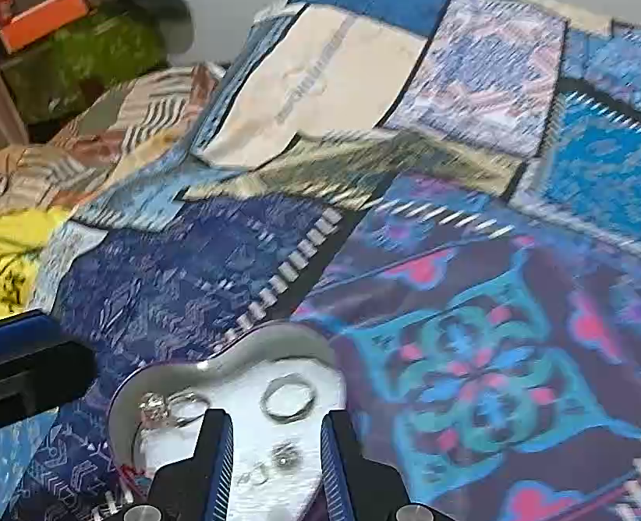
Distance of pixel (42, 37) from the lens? Around 1.230 metres.
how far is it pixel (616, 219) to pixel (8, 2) Around 1.716 metres.
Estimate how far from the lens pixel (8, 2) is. Around 1.179 metres.
